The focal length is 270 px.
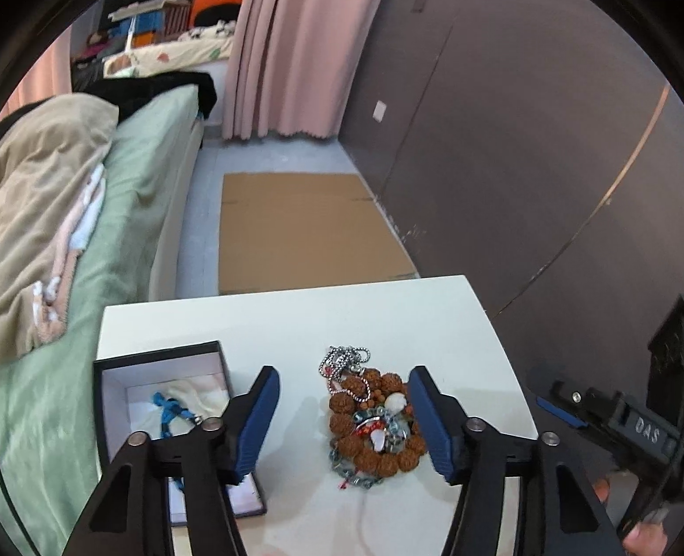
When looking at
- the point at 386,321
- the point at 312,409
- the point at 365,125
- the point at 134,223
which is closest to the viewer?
the point at 312,409

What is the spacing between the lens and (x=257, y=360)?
218 mm

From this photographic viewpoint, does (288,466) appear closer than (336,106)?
Yes

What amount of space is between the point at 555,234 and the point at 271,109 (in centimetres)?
143.0

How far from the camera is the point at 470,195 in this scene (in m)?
0.717

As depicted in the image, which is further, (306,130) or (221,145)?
(306,130)

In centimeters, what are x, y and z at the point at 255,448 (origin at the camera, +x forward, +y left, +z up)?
(7.3, 2.9, -5.6)

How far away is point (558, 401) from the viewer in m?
0.110

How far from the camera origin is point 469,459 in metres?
0.059

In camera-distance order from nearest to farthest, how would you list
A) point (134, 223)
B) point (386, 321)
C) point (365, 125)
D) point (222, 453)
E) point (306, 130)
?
point (222, 453) → point (386, 321) → point (134, 223) → point (365, 125) → point (306, 130)

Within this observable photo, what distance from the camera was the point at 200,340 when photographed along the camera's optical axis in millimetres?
215

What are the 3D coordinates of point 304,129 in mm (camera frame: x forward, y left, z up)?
(1433, 219, 888)

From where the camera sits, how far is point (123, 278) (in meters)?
0.280

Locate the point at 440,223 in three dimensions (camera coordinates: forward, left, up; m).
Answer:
(0.856, -0.326, 0.187)

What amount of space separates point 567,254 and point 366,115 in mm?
1167

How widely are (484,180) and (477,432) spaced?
2.516 ft

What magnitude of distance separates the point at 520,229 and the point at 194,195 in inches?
46.38

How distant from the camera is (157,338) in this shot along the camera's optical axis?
201 millimetres

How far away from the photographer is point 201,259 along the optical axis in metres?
0.806

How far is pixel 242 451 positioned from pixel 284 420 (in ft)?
0.470

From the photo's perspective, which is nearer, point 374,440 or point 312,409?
point 374,440

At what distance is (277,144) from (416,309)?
4.778 ft

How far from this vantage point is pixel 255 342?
0.748 ft
